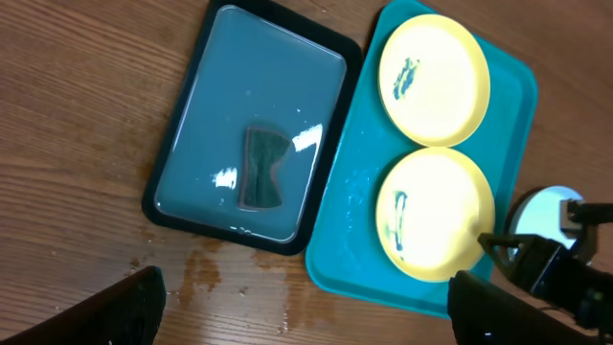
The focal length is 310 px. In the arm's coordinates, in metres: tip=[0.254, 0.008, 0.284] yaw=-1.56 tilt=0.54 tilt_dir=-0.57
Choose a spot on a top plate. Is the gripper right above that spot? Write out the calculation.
Top plate: pixel (433, 67)
Going straight down, the gripper lands at: (229, 198)
Offset right in the picture ≈ 0.284 m
Offset up in the picture ≈ 0.184 m
Picture right, in the arm's axes = (cos(yaw), sin(yaw)) = (cos(-1.56), sin(-1.56)) = (0.011, -1.000)
Picture up, in the arm's axes = (-sin(yaw), cos(yaw)) = (1.000, 0.011)
Move = offset right × picture right + offset up × picture up = 0.284 × (0.011, -1.000) + 0.184 × (1.000, 0.011) = (0.187, -0.282) m
Target = tip + move = (0.254, 0.008) + (0.187, -0.282) = (0.441, -0.274) m
Length of the move = √(0.187² + (-0.282)²) = 0.338 m
Lined up (within 0.02 m)? 0.338 ≥ 0.02, so no
